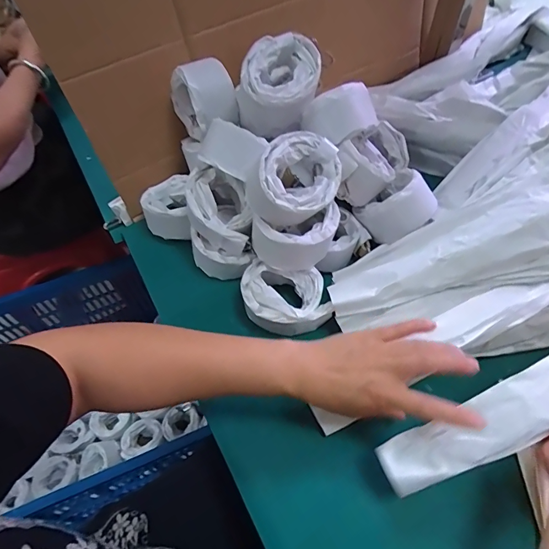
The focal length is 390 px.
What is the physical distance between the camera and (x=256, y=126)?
501 mm

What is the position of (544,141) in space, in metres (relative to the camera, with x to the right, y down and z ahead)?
(0.332, -0.164, 0.476)

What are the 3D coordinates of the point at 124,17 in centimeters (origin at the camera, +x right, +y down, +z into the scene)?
(-25.2, -43.2, 65.2)

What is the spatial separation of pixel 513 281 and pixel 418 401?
7.55 inches

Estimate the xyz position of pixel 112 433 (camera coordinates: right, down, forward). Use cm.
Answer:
(-43.3, 42.4, 103.3)

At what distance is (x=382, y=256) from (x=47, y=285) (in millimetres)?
871

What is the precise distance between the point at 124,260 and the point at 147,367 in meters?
0.76

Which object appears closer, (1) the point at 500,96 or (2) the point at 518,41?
(1) the point at 500,96

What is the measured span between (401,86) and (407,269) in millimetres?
393

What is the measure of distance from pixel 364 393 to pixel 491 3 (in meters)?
1.08

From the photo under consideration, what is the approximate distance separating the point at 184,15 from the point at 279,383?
0.49m

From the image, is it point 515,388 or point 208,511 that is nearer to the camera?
point 515,388

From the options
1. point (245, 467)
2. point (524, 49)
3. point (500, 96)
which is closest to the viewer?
point (245, 467)

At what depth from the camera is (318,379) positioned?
34.2cm

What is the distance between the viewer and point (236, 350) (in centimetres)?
34.5

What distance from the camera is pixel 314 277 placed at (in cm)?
45.9

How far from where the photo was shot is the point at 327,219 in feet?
1.46

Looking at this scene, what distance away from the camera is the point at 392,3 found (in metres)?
0.63

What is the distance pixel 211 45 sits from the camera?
520 mm

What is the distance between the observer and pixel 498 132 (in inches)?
20.37

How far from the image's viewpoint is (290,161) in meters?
0.41

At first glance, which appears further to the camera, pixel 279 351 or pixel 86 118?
pixel 86 118

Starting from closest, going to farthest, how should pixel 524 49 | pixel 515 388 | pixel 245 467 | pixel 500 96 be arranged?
pixel 515 388 → pixel 245 467 → pixel 500 96 → pixel 524 49
